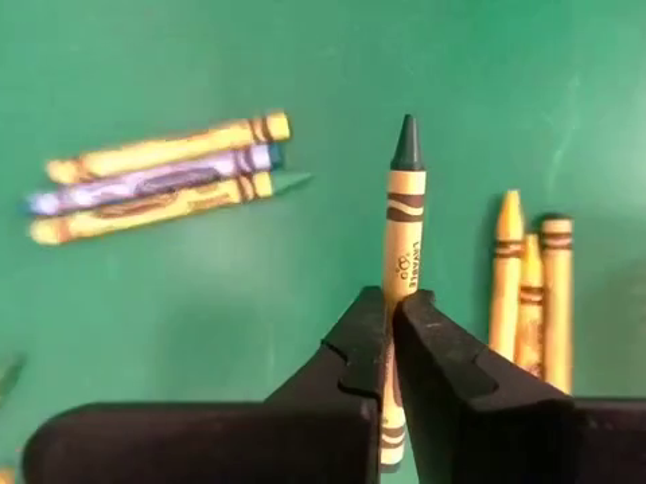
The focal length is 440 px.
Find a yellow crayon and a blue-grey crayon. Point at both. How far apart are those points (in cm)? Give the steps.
Yellow crayon: at (234, 135), depth ≈ 14.8 cm
Blue-grey crayon: at (222, 166), depth ≈ 14.7 cm
Offset in the image plane ≈ 1.1 cm
Depth offset = 14.8 − 14.7 = 0.1 cm
Total distance = √(offset in the image plane² + depth offset²) = √(1.1² + 0.1²) = 1.1 cm
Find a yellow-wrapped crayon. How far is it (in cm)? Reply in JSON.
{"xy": [94, 222], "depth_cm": 14.3}
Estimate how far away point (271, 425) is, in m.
0.034
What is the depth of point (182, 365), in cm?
14.8
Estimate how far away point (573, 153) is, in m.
0.164
